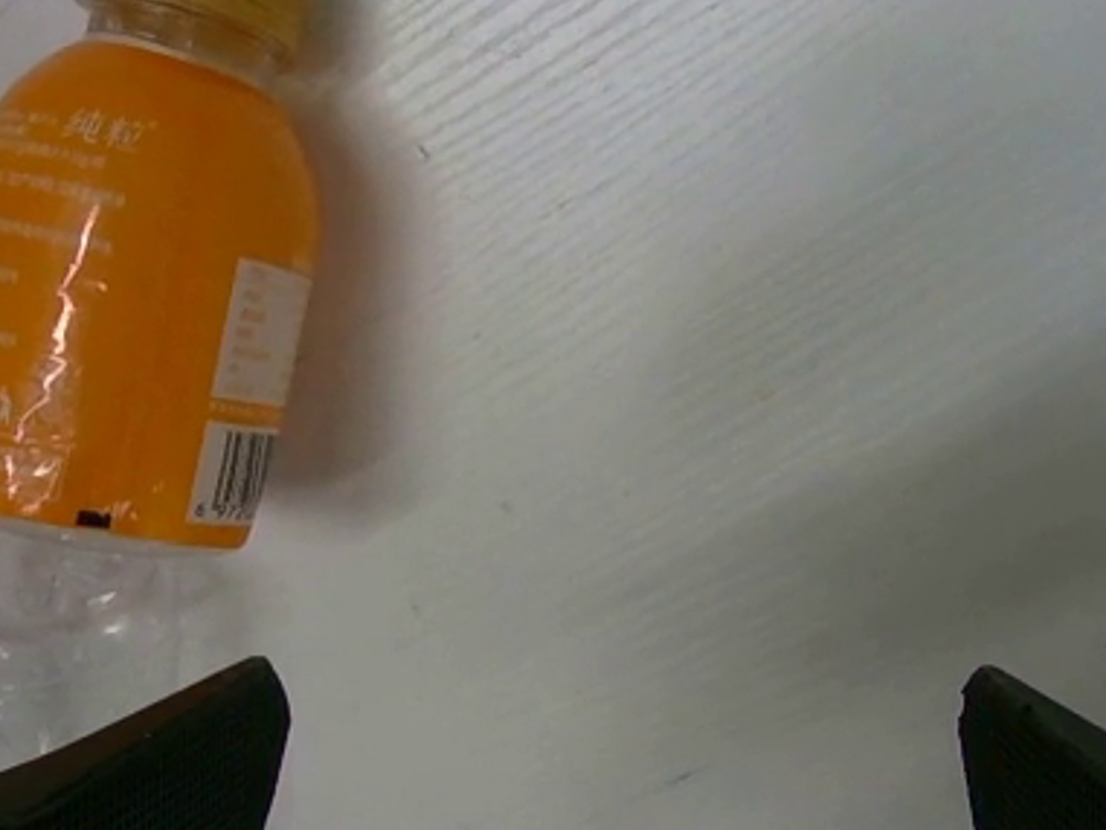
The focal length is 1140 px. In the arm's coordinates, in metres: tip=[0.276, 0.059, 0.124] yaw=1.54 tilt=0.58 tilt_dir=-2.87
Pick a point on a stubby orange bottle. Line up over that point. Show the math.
Stubby orange bottle: at (140, 219)
Spot straight below the gripper: (739, 464)
Error right in the image ≈ -0.099 m
Error up in the image ≈ 0.055 m
Image right, in the arm's axes = (cos(yaw), sin(yaw)) = (cos(1.54), sin(1.54)) = (0.031, 1.000)
Image up, in the arm's axes = (-sin(yaw), cos(yaw)) = (-1.000, 0.031)
Move = error right · image right + error up · image up = -0.099 · (0.031, 1.000) + 0.055 · (-1.000, 0.031) = (-0.058, -0.097) m
Target = tip + move = (0.276, 0.059) + (-0.058, -0.097) = (0.218, -0.038) m
Length of the move = √((-0.058)² + (-0.097)²) = 0.113 m
Lined up before the move (within 0.02 m)? 0.113 ≥ 0.02, so no
